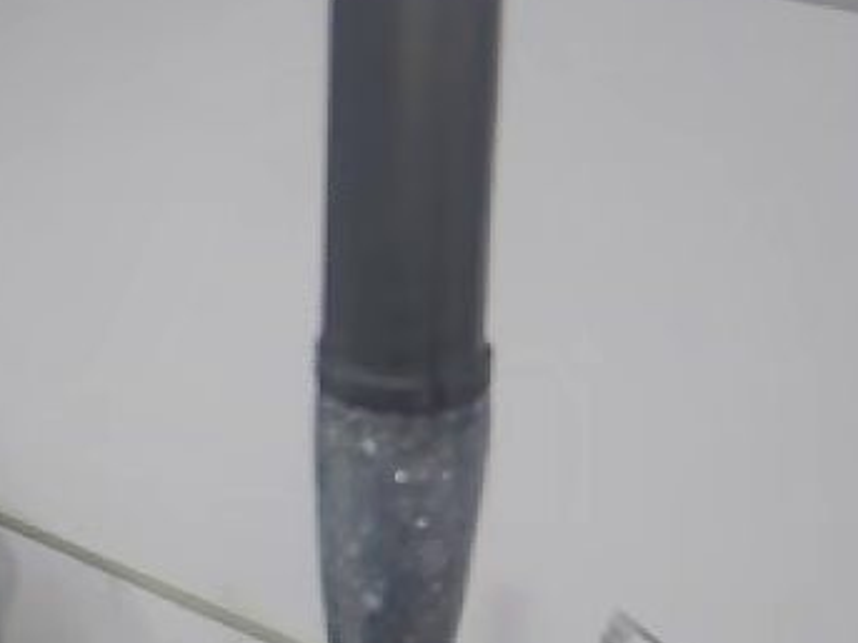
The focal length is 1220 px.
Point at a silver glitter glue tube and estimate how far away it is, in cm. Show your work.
Position in the image: (401, 359)
Edges: (315, 429), (486, 434)
Span in pixels = √((486 − 315)² + (434 − 429)²) = 171 px
Real span ≈ 1.4 cm
Depth = focal length × real span / span in pixels = 1220 × 1.4 / 171 = 10.0 cm
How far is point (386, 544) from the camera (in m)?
0.100
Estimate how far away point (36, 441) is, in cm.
42.3
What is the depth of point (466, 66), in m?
0.084
